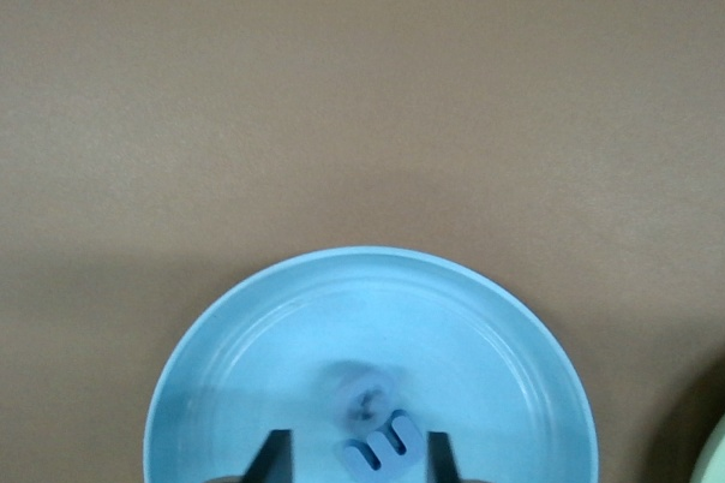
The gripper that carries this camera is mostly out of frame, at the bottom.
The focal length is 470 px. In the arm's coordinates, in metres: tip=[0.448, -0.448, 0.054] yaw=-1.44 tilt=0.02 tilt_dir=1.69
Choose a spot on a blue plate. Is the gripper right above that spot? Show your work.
Blue plate: at (478, 369)
Spot straight below the gripper: (367, 416)
Offset right in the picture ≈ 0.051 m
Offset up in the picture ≈ 0.022 m
Picture right, in the arm's axes = (cos(yaw), sin(yaw)) = (cos(-1.44), sin(-1.44)) = (0.130, -0.991)
Picture up, in the arm's axes = (-sin(yaw), cos(yaw)) = (0.991, 0.130)
Move = offset right · picture right + offset up · picture up = 0.051 · (0.130, -0.991) + 0.022 · (0.991, 0.130) = (0.028, -0.048) m
Target = tip + move = (0.448, -0.448) + (0.028, -0.048) = (0.476, -0.496) m
Distance to move = √(0.028² + (-0.048)²) = 0.056 m
Lined up (within 0.02 m)? 0.056 ≥ 0.02, so no
